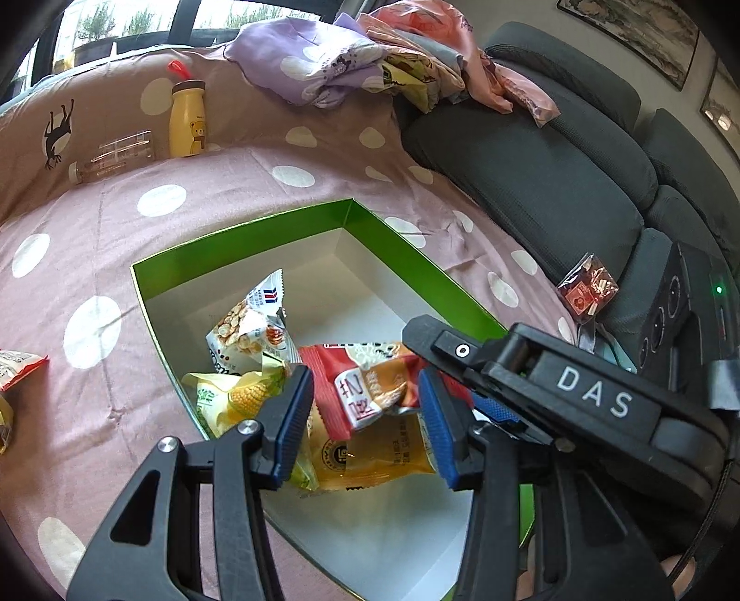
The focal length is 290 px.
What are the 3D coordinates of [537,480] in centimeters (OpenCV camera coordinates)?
(4.9, 5.2, 6.0)

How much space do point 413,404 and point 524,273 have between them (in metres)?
0.483

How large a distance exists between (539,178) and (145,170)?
77.2cm

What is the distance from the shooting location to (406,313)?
266 mm

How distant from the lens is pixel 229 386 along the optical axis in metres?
0.119

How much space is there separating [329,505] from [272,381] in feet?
0.335

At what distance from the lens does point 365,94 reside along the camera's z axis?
52.9 cm

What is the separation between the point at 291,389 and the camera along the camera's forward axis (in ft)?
0.317

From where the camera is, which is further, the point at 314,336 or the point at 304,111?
the point at 304,111

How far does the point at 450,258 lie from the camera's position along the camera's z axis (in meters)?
0.404

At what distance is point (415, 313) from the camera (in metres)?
0.259

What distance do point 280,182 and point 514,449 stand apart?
0.402 meters

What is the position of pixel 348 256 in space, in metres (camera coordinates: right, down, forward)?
(-0.023, -0.048, 0.288)

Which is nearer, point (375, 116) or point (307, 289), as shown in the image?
point (307, 289)

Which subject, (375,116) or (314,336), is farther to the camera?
(375,116)

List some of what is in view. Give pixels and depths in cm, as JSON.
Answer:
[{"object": "green-rimmed box", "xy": [241, 231], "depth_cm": 18.5}, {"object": "red snack packet", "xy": [366, 389], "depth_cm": 12.4}, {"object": "polka-dot cloth", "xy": [162, 241], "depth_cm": 22.7}, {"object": "orange packet", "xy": [379, 458], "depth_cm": 13.7}, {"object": "corn-printed packet", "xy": [241, 398], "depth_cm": 11.0}, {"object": "white peanut-printed packet", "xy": [250, 319], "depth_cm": 16.1}]

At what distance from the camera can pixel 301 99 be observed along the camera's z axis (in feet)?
1.316

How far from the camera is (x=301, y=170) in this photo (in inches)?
16.19
